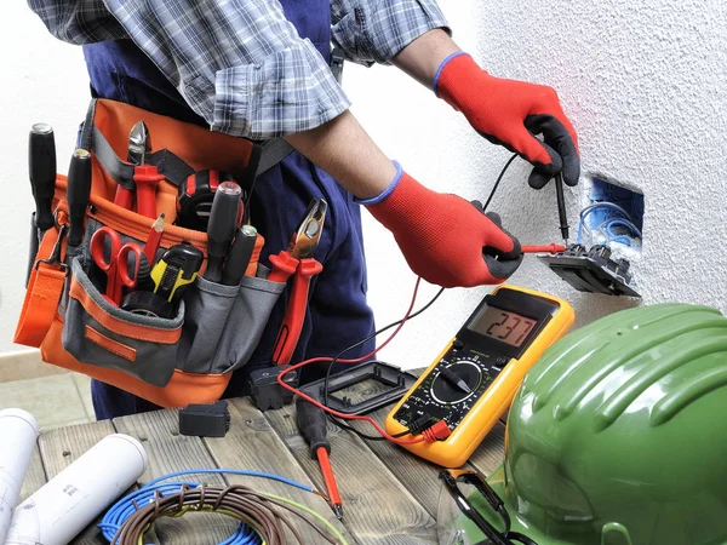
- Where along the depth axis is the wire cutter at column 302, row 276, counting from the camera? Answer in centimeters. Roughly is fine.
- 123 cm
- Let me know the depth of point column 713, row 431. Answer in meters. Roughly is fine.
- 0.88 m
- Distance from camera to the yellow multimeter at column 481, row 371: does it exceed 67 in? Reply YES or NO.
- NO
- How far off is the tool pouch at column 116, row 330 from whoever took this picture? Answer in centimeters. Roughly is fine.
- 115 cm
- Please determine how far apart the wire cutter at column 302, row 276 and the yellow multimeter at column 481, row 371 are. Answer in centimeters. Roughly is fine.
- 22 cm
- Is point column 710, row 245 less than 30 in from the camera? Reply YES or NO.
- NO
